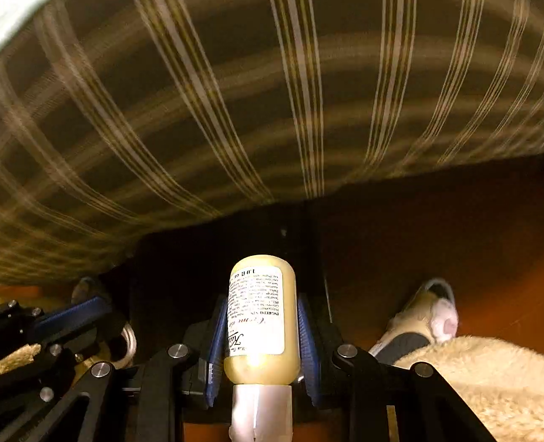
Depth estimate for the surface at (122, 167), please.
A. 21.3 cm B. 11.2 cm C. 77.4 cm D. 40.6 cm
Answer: B. 11.2 cm
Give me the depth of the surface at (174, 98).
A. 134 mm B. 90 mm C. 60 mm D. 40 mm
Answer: B. 90 mm
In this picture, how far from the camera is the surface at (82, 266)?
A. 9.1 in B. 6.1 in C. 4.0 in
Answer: A. 9.1 in
